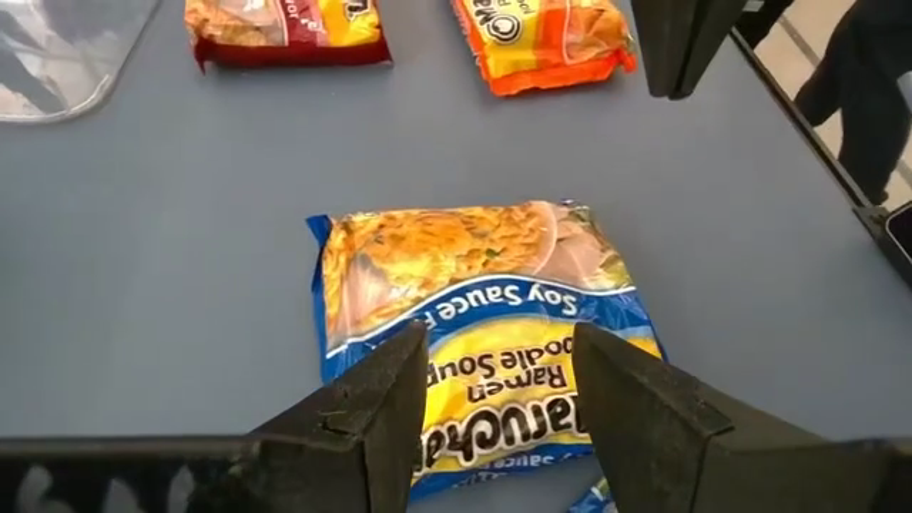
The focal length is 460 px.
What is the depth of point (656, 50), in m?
0.15
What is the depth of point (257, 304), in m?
0.18
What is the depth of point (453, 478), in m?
0.14
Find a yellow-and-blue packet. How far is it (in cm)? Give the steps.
Position in the image: (505, 272)
Endpoints: (475, 206), (503, 474)
Apparent size = √((503 − 475)² + (474 − 206)²) = 269 px
Actual size ≈ 9.9 cm
Distance from the camera = focal length × actual size / apparent size = 460 × 9.9 / 269 = 16.9 cm
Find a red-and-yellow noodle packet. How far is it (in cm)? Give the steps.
Position in the image: (549, 43)
Endpoints: (472, 47), (630, 47)
Apparent size = 630 − 472 = 158 px
Actual size ≈ 10.2 cm
Distance from the camera = focal length × actual size / apparent size = 460 × 10.2 / 158 = 29.7 cm
